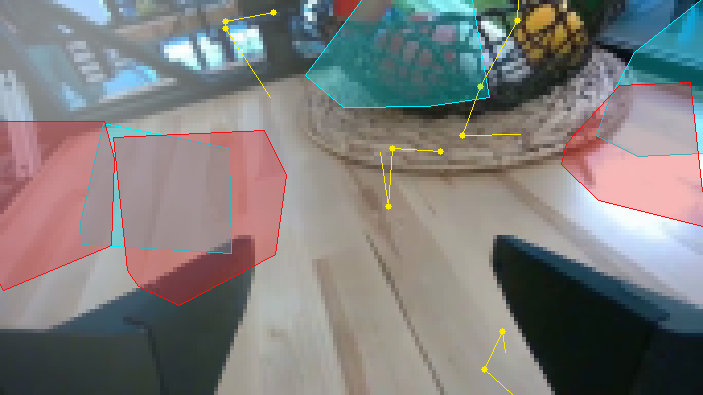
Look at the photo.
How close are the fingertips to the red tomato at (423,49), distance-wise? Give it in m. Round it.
~0.25 m.
